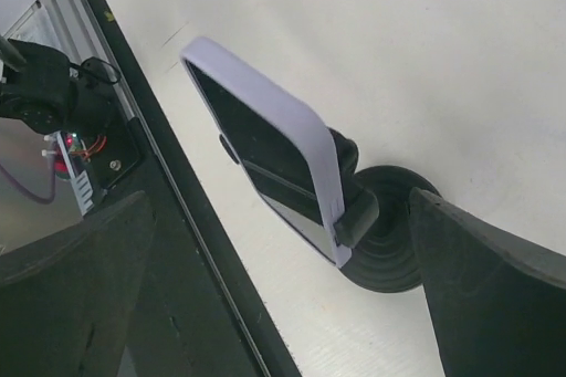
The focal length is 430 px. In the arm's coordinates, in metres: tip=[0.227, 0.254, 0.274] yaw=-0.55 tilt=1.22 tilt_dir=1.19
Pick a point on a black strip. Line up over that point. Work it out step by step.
Black strip: at (268, 342)
Where the gripper would land: (320, 214)
Offset right in the picture ≈ -0.139 m
Offset up in the picture ≈ -0.084 m
Picture right, in the arm's axes = (cos(yaw), sin(yaw)) = (cos(-0.55), sin(-0.55)) = (0.853, -0.523)
Picture up, in the arm's axes = (-sin(yaw), cos(yaw)) = (0.523, 0.853)
Move = offset right × picture right + offset up × picture up = -0.139 × (0.853, -0.523) + (-0.084) × (0.523, 0.853) = (-0.162, 0.001) m
New position = tip + move = (0.227, 0.254) + (-0.162, 0.001) = (0.065, 0.255) m
Distance to move = √((-0.162)² + 0.001²) = 0.162 m
Lined up already (within 0.02 m)? 0.162 ≥ 0.02, so no
